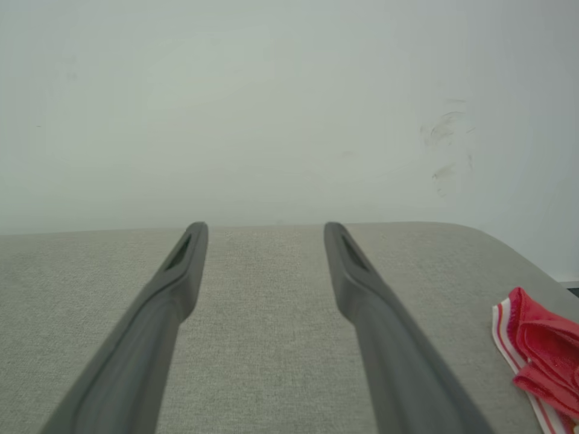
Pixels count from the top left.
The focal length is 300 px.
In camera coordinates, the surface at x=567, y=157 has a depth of 651 mm.
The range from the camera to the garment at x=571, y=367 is 210 mm.
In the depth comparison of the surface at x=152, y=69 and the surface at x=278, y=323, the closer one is the surface at x=278, y=323.
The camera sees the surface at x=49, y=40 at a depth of 509 mm.
